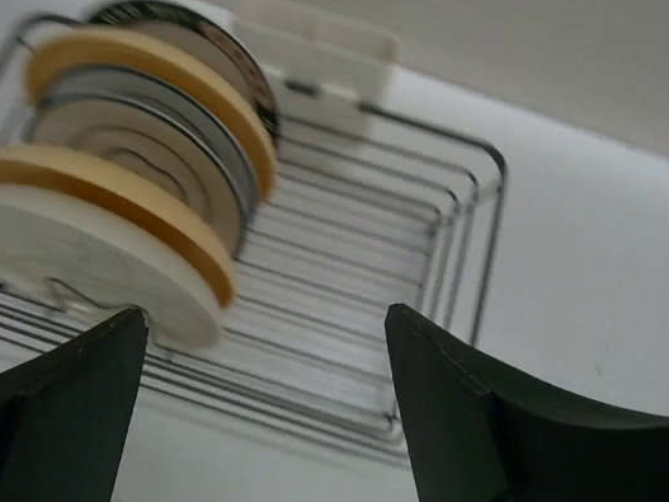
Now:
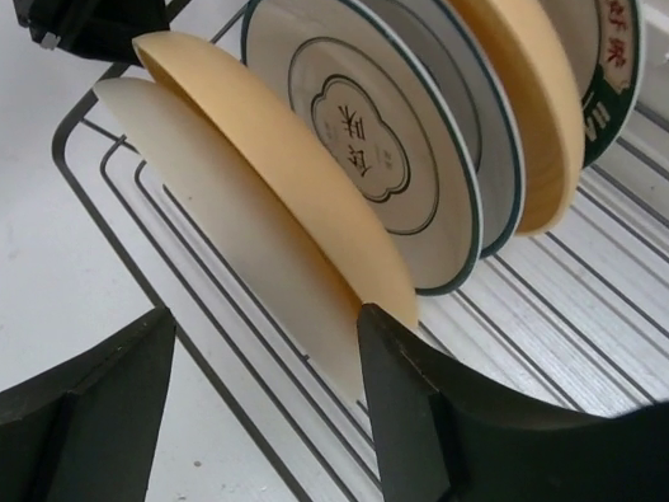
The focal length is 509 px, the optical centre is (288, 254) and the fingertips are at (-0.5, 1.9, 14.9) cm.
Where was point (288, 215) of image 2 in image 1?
[157, 222]
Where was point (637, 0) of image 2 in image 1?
[257, 64]
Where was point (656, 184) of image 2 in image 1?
[316, 156]
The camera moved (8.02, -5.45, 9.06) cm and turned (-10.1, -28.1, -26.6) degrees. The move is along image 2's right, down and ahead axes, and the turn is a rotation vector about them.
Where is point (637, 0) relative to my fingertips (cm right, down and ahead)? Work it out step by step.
Match in image 1: (257, 64)
Lens distortion: small, but the parallax is too slight for a reliable depth
Depth by eye: about 18.7 cm
Right of the camera = (x - centre x) * depth / focal length = (637 - 288) * 18.7 / 509 = 12.8 cm
Down from the camera = (y - centre y) * depth / focal length = (0 - 254) * 18.7 / 509 = -9.3 cm
Offset = (right, down, depth) - fingertips = (12.8, -9.3, 18.7) - (-0.5, 1.9, 14.9) = (13.3, -11.2, 3.8) cm
Is that point where the fingertips would close? no
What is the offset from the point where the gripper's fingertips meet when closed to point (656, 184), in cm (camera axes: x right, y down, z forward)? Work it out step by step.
Match in image 1: (316, 156)
Lens distortion: small
Without the rotation = (316, 156) rotated by (10.1, 28.1, 26.6) degrees = (678, 128)
Disparity in y = 128 - 184 = -56 px
Pixels from centre = 128 - 254 = -126 px
Depth = (focal length * move down - pixels from centre * move ahead) / disparity = (509 * (-5.45) - (-126) * 9.06) / (-56) = (-2774.05 - (-1141.56)) / (-56) = -1632.49 / (-56) = 29.2 cm
Right of the camera: about 21.3 cm
Down from the camera: about -4.1 cm
Offset = (right, down, depth) - fingertips = (21.3, -4.1, 29.2) - (-0.5, 1.9, 14.9) = (21.8, -6.0, 14.3) cm
Is that point where the fingertips would close? no
